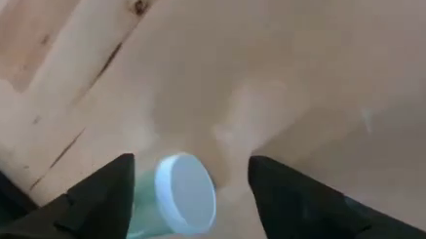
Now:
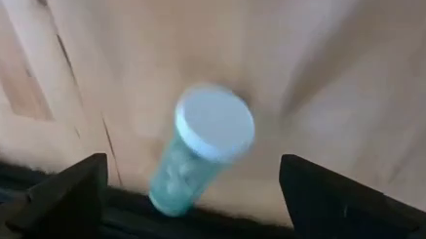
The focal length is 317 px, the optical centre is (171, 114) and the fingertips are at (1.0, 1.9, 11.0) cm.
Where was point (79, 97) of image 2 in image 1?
[79, 98]
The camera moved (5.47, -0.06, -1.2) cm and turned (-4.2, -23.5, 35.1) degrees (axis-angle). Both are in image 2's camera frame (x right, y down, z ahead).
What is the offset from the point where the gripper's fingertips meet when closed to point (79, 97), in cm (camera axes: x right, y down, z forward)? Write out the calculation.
Match in image 1: (79, 98)
Lens distortion: small
Corrected for the turn = (79, 98) rotated by (4.2, 23.5, -35.1) degrees = (204, 92)
Parallax in x = 204 - 79 = 125 px
Pixels from centre = 204 - 171 = 33 px
Depth = (focal length * move right - pixels from centre * move ahead) / parallax = (317 * 5.47 - 33 * (-1.2)) / 125 = (1733.99 - (-39.6)) / 125 = 1773.59 / 125 = 14.2 cm
Right of the camera = (x - centre x) * depth / focal length = (79 - 171) * 14.2 / 317 = -4.1 cm
Down from the camera = (y - centre y) * depth / focal length = (97 - 114) * 14.2 / 317 = -0.8 cm
Offset = (right, down, depth) - fingertips = (-4.1, -0.8, 14.2) - (1.0, 1.9, 11.0) = (-5.1, -2.7, 3.2) cm
If I closed now, would that point be between the fingertips? no
